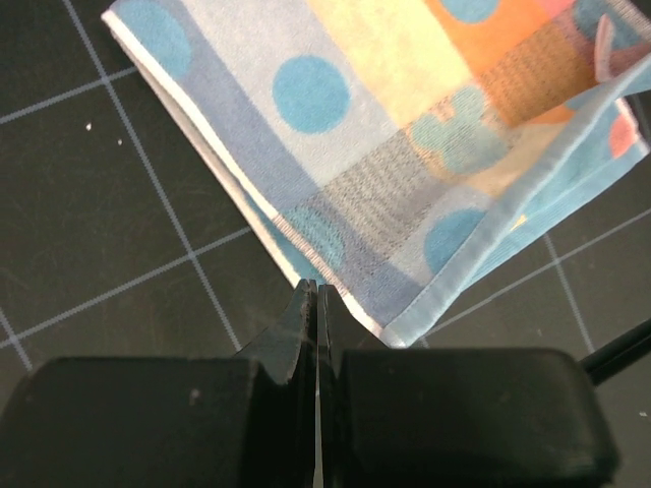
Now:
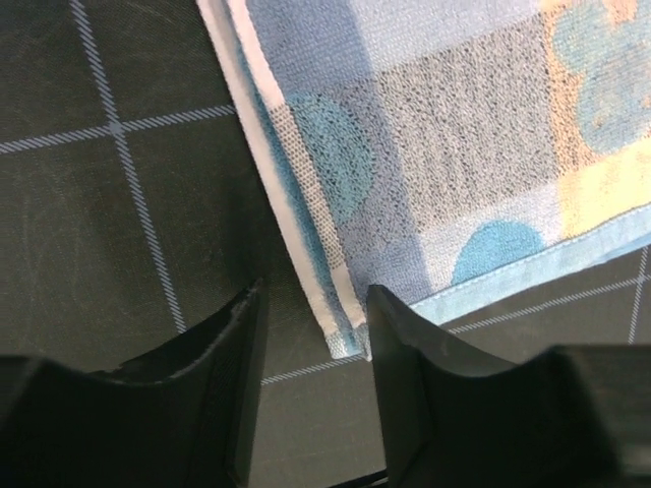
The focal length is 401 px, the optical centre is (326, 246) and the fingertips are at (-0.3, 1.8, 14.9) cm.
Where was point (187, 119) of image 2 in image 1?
[227, 240]
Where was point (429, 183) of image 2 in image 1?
[377, 232]
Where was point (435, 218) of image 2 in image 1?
[393, 246]
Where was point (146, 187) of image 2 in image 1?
[213, 283]
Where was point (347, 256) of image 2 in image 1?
[349, 289]
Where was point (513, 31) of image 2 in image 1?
[388, 143]
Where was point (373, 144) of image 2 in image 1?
[334, 223]
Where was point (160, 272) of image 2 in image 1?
[227, 329]
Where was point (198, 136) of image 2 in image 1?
[235, 247]
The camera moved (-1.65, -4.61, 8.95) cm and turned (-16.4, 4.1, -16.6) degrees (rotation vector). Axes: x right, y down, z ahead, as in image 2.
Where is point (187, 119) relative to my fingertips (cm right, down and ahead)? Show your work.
Match in image 1: (227, 240)
Lens distortion: small
Without the rotation = (227, 240) rotated by (16.4, -4.1, 16.6) degrees = (213, 86)
Parallax in y = 86 - 119 = -33 px
Pixels from centre = 86 - 246 = -160 px
Depth = (focal length × move down - pixels from centre × move ahead) / parallax = (401 × (-4.61) - (-160) × 8.95) / (-33) = (-1848.61 - (-1432)) / (-33) = -416.61 / (-33) = 12.6 cm
Right of the camera = (x - centre x) × depth / focal length = (187 - 326) × 12.6 / 401 = -4.4 cm
Down from the camera = (y - centre y) × depth / focal length = (119 - 246) × 12.6 / 401 = -4.0 cm
From the fingertips = (right, down, depth) - fingertips = (-4.4, -4.0, 12.6) - (-0.3, 1.8, 14.9) = (-4.1, -5.8, -2.3) cm
Between the fingers? no
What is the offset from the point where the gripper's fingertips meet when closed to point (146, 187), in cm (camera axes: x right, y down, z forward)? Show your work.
Match in image 1: (213, 283)
Lens distortion: small
Without the rotation = (213, 283) rotated by (16.4, -4.1, 16.6) degrees = (189, 128)
Parallax in y = 128 - 187 = -59 px
Pixels from centre = 128 - 246 = -118 px
Depth = (focal length × move down - pixels from centre × move ahead) / parallax = (401 × (-4.61) - (-118) × 8.95) / (-59) = (-1848.61 - (-1056.1)) / (-59) = -792.51 / (-59) = 13.4 cm
Right of the camera = (x - centre x) × depth / focal length = (146 - 326) × 13.4 / 401 = -6.0 cm
Down from the camera = (y - centre y) × depth / focal length = (187 - 246) × 13.4 / 401 = -2.0 cm
From the fingertips = (right, down, depth) - fingertips = (-6.0, -2.0, 13.4) - (-0.3, 1.8, 14.9) = (-5.7, -3.8, -1.5) cm
Between the fingers? no
